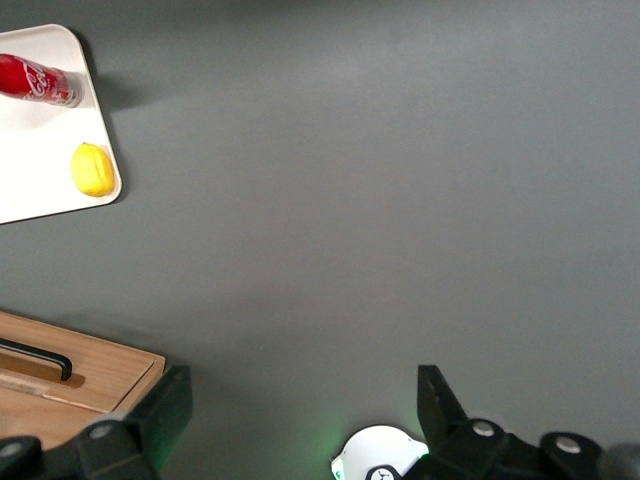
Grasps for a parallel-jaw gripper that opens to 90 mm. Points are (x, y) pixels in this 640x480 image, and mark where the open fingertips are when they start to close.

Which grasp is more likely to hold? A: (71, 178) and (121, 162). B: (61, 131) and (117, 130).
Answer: A

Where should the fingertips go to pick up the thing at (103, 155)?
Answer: [[70, 153], [124, 172]]

